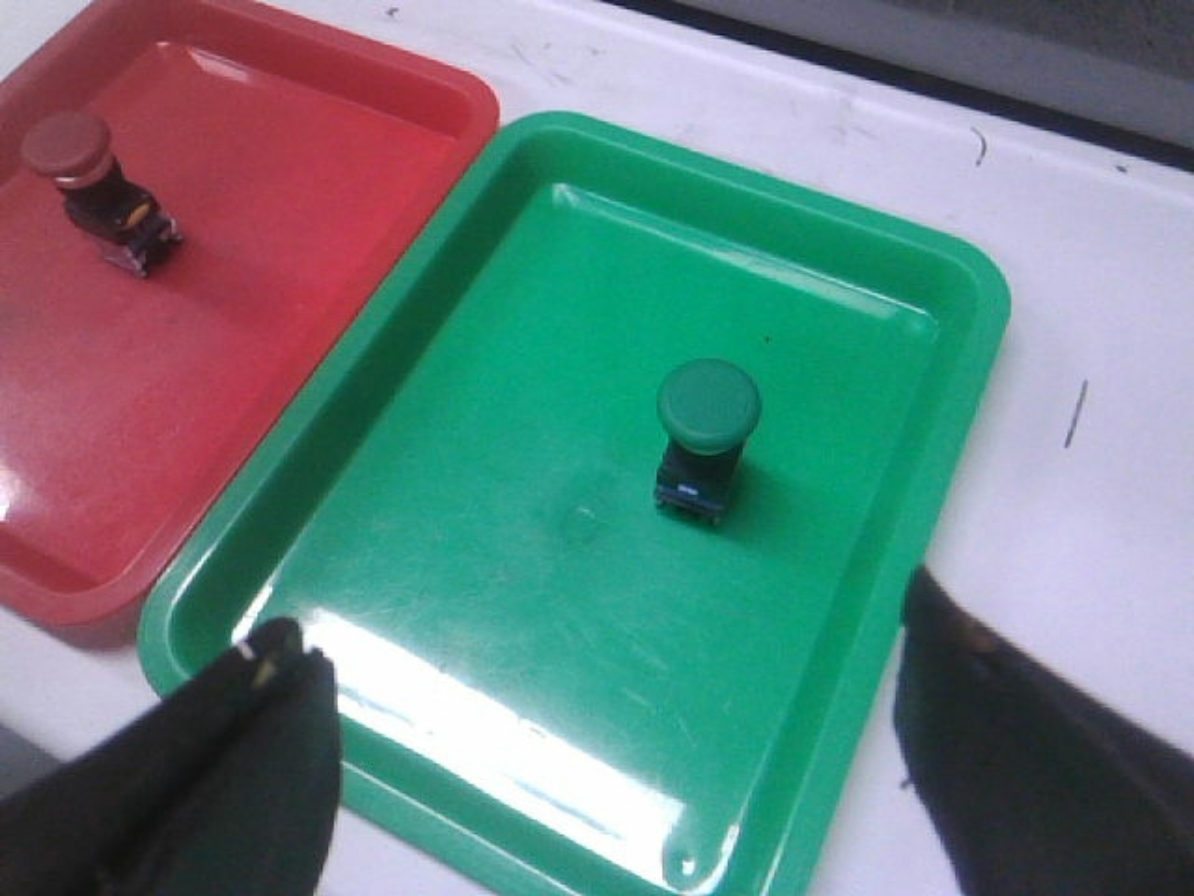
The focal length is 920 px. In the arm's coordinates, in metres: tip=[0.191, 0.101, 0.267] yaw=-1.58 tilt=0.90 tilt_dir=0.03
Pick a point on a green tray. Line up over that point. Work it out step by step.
Green tray: at (607, 695)
Spot straight below the gripper: (648, 878)
Offset right in the picture ≈ -0.014 m
Offset up in the picture ≈ 0.064 m
Picture right, in the arm's axes = (cos(yaw), sin(yaw)) = (cos(-1.58), sin(-1.58)) = (-0.009, -1.000)
Picture up, in the arm's axes = (-sin(yaw), cos(yaw)) = (1.000, -0.009)
Move = offset right * picture right + offset up * picture up = -0.014 * (-0.009, -1.000) + 0.064 * (1.000, -0.009) = (0.064, 0.013) m
Goal = tip + move = (0.191, 0.101) + (0.064, 0.013) = (0.255, 0.114) m
Length of the move = sqrt(0.064^2 + 0.013^2) = 0.065 m
Lined up already (within 0.02 m)? 0.065 >= 0.02, so no
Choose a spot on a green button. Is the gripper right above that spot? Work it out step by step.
Green button: at (711, 402)
Spot straight below the gripper: (648, 878)
Offset right in the picture ≈ 0.031 m
Offset up in the picture ≈ 0.147 m
Picture right, in the arm's axes = (cos(yaw), sin(yaw)) = (cos(-1.58), sin(-1.58)) = (-0.009, -1.000)
Picture up, in the arm's axes = (-sin(yaw), cos(yaw)) = (1.000, -0.009)
Move = offset right * picture right + offset up * picture up = 0.031 * (-0.009, -1.000) + 0.147 * (1.000, -0.009) = (0.147, -0.032) m
Goal = tip + move = (0.191, 0.101) + (0.147, -0.032) = (0.338, 0.069) m
Length of the move = sqrt(0.147^2 + (-0.032)^2) = 0.150 m
Lined up (within 0.02 m)? 0.150 >= 0.02, so no
